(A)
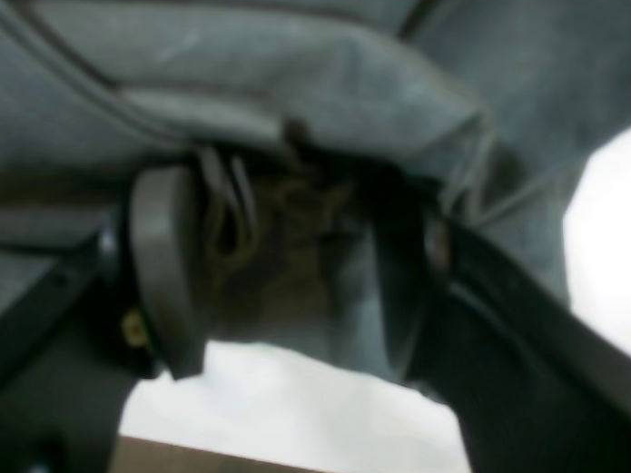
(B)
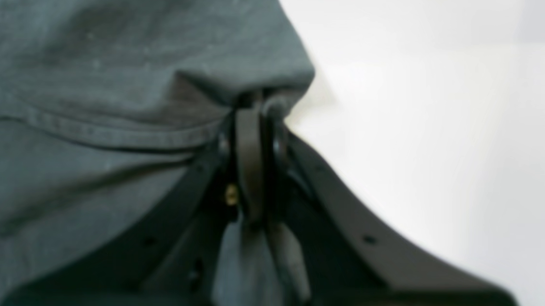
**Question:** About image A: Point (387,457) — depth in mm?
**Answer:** Its depth is about 155 mm.

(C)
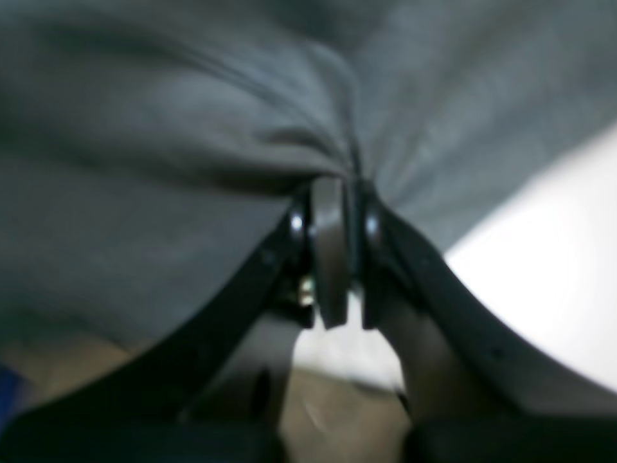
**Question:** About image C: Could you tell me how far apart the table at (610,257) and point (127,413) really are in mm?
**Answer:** roughly 168 mm

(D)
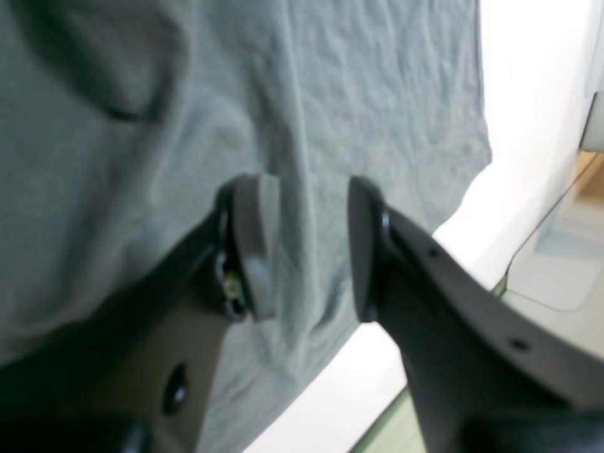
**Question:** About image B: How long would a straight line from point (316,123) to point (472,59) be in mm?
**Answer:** Roughly 71 mm.

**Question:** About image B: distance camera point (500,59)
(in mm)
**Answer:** That's 115 mm.

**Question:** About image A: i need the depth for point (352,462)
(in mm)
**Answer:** Approximately 158 mm.

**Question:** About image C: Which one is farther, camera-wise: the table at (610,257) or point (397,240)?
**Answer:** That would be the table at (610,257).

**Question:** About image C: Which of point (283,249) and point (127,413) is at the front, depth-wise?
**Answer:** Should be point (127,413).

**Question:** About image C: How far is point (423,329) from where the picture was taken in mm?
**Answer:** Point (423,329) sits about 68 mm away.

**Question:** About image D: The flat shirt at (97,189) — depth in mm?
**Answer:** Depth: 137 mm.

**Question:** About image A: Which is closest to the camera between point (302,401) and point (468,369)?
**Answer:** It looks like point (468,369) is nearer.

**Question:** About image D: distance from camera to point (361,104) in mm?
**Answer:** It's roughly 219 mm from the lens.

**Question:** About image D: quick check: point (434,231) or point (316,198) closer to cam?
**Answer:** Point (316,198) is closer.

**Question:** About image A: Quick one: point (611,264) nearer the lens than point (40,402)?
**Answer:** Nope

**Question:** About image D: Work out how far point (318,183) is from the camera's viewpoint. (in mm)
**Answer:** 215 mm.

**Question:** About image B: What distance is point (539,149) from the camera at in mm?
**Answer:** I'd estimate 121 mm.

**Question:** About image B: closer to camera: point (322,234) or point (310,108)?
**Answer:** Point (322,234), it seems.

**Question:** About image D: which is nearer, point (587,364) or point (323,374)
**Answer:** I'd say point (587,364).

